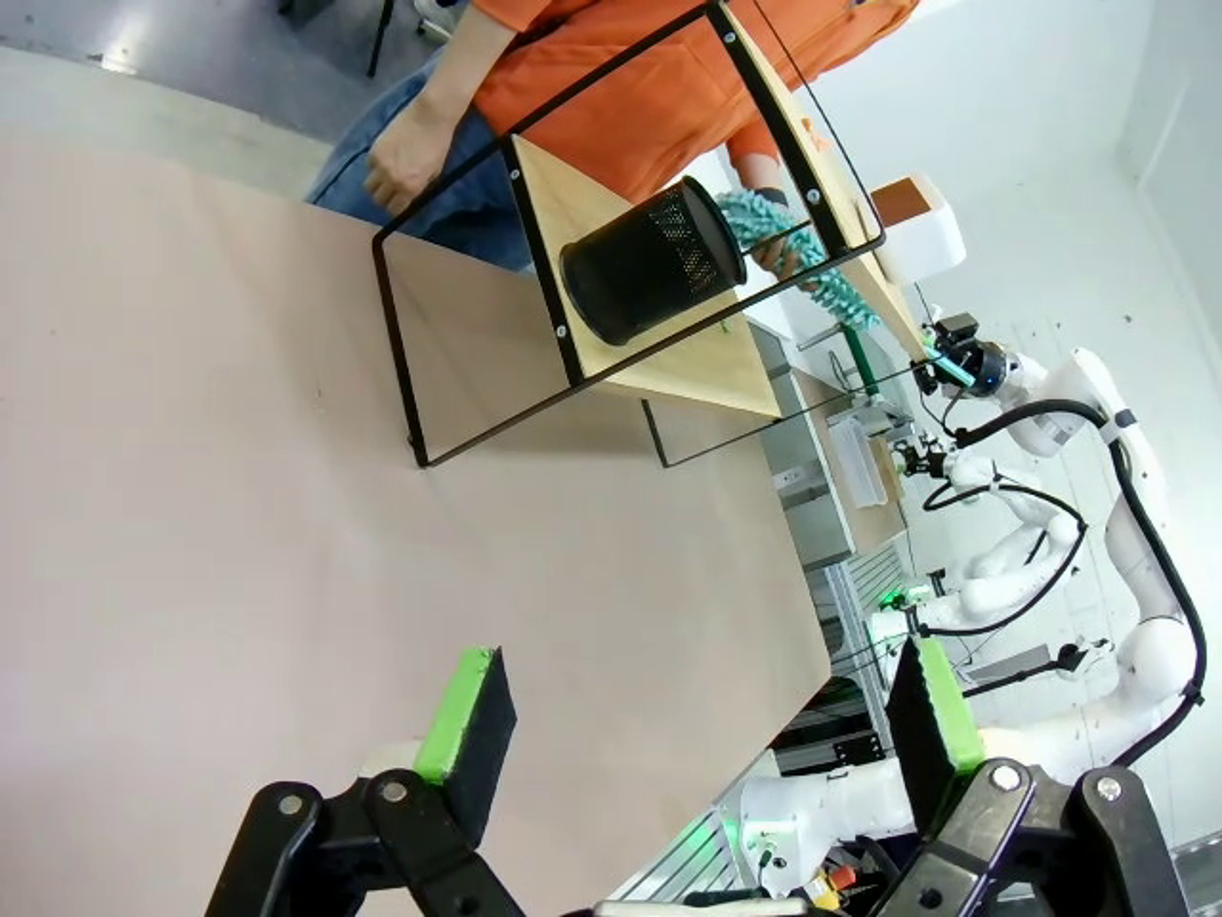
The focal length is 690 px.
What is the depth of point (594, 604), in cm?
70.5
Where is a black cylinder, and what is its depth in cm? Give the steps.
Location: (669, 253)
Edges: (572, 303), (726, 223)
Apparent size = sqrt((726 - 572)**2 + (303 - 223)**2) = 174 px
Real size ~ 10.9 cm
Distance from the camera = focal length * real size / apparent size = 690 * 10.9 / 174 = 43.2 cm
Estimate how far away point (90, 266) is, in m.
0.330
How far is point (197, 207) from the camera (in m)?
0.423
